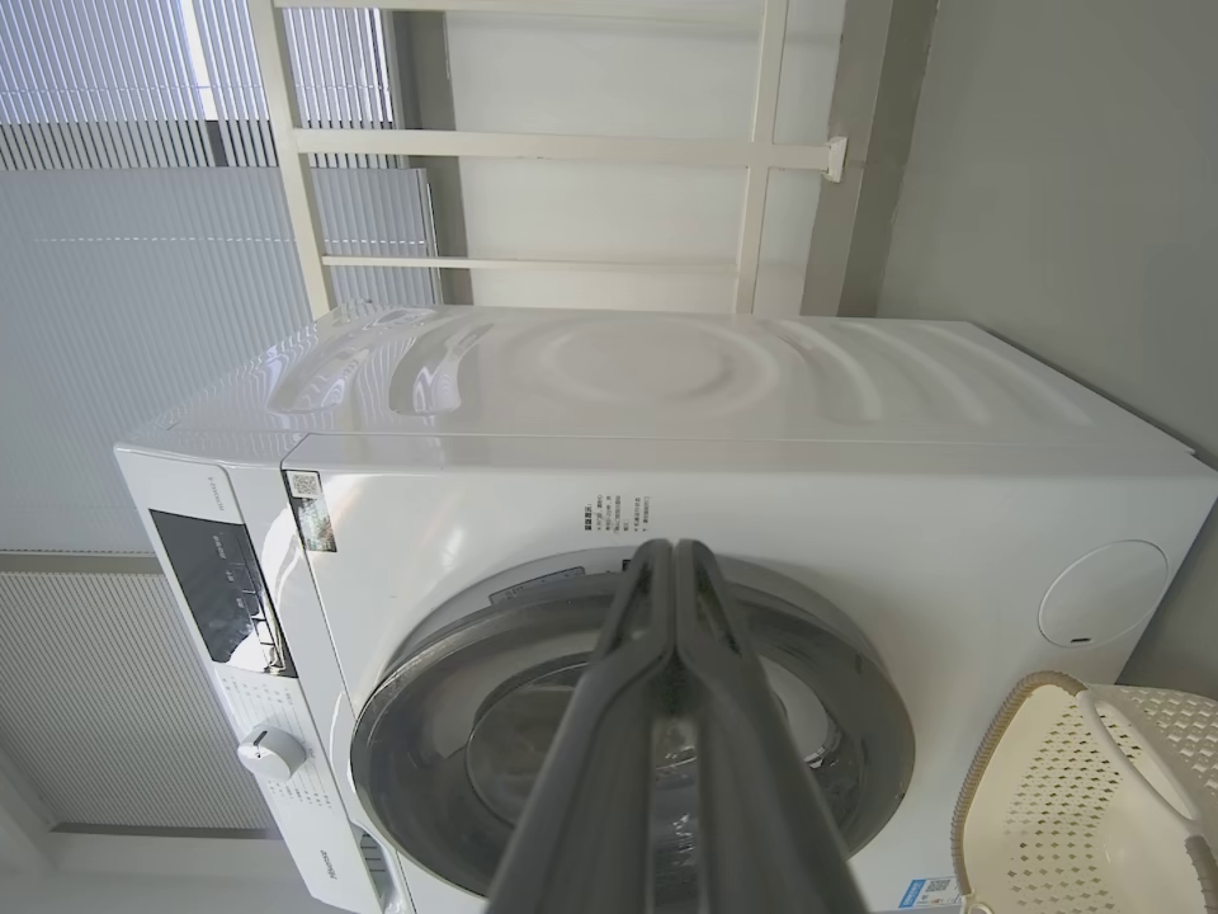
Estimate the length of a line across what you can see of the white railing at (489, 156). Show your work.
Actual size ≈ 90.2 cm
Endpoints: (278, 158), (844, 153)
Size in pixels = √((844 − 278)² + (158 − 153)²) = 566 px
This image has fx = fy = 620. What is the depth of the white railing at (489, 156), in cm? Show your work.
Depth = focal length × actual size ÷ size in pixels = 620 × 90.2 ÷ 566 = 98.8 cm
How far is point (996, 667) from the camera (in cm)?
49.5
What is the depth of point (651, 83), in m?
1.020
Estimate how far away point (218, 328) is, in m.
1.161
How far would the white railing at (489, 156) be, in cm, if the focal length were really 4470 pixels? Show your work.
Depth = focal length × actual size ÷ size in pixels = 4470 × 90.2 ÷ 566 = 712.4 cm
